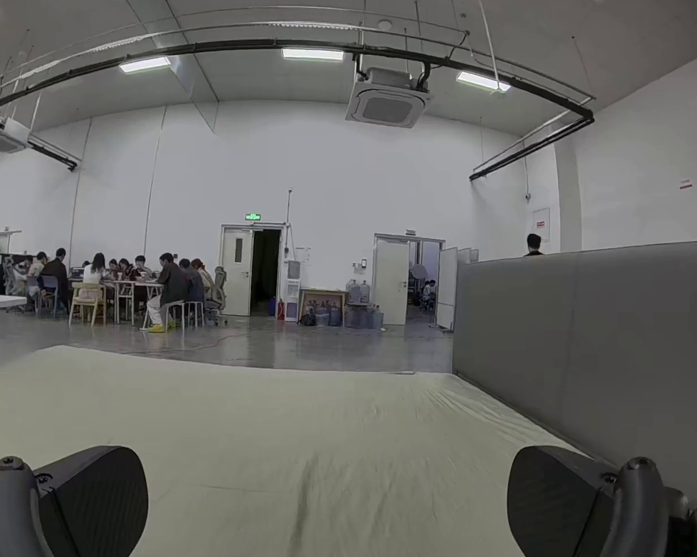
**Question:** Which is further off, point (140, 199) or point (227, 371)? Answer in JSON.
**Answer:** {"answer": "point (140, 199)"}

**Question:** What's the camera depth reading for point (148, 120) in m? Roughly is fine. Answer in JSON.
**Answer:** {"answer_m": 6.8}

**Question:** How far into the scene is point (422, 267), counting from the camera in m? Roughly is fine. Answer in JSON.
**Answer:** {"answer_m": 8.2}

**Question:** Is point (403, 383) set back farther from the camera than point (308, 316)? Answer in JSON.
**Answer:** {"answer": false}

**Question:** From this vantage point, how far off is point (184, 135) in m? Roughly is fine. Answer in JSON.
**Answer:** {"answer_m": 7.0}

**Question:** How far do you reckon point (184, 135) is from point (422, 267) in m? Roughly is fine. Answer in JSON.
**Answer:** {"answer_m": 6.9}

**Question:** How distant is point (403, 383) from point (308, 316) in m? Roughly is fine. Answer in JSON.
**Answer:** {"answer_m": 5.5}

